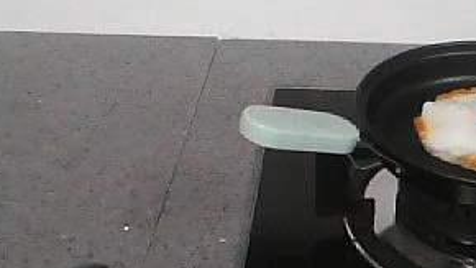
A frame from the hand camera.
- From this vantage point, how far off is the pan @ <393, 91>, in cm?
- About 51.0cm
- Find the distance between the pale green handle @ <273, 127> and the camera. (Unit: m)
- About 0.390m
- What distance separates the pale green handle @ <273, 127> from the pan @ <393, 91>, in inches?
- About 5.5in
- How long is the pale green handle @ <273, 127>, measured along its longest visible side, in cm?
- About 6.4cm
